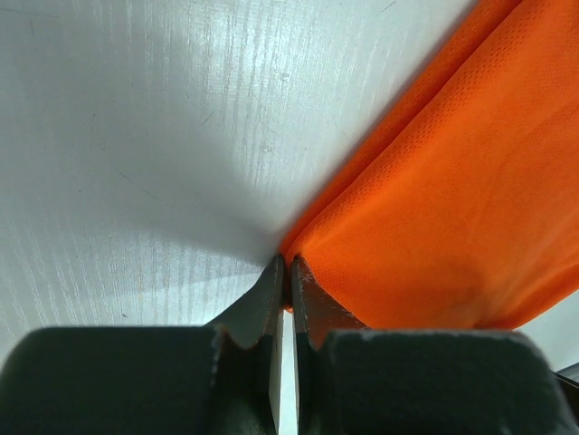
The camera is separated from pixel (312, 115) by 119 mm.
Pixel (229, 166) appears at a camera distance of 118 mm.
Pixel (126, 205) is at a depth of 112 mm.
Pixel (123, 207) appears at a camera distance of 112 mm.
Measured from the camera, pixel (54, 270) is 114 mm away.
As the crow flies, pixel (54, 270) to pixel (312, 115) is 98 mm.
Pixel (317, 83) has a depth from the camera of 114 mm.
